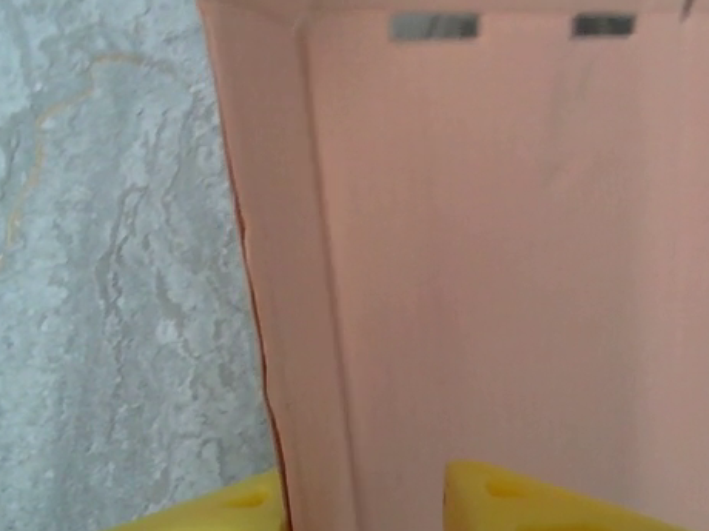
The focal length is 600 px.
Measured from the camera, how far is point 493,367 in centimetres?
15.6

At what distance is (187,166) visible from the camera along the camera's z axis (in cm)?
13.4

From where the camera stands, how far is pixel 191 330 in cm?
13.4

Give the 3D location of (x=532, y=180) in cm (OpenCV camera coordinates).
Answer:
(4.7, -2.2, 15.7)

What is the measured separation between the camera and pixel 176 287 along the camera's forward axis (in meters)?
0.134

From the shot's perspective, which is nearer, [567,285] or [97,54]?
[97,54]

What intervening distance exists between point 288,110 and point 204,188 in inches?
1.09

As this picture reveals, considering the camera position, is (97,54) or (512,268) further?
(512,268)

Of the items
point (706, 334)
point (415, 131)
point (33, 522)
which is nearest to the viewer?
point (33, 522)

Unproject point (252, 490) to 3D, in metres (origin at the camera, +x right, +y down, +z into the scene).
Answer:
(-0.014, 0.031, 0.082)

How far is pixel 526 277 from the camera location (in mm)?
158

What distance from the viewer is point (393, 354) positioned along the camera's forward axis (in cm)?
14.9

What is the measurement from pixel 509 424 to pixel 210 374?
0.078m

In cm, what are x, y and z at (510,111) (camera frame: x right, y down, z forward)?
(4.1, -4.0, 15.5)

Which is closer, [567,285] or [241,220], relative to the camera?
[241,220]

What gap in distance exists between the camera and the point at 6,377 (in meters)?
0.123

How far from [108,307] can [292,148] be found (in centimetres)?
5.4

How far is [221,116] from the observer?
0.134 metres

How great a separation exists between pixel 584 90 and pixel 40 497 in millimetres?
163

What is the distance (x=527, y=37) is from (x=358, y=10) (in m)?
0.046

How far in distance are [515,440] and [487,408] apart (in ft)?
0.040

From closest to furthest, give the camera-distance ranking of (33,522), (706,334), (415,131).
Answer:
(33,522) → (415,131) → (706,334)

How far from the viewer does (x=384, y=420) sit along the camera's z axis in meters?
0.149
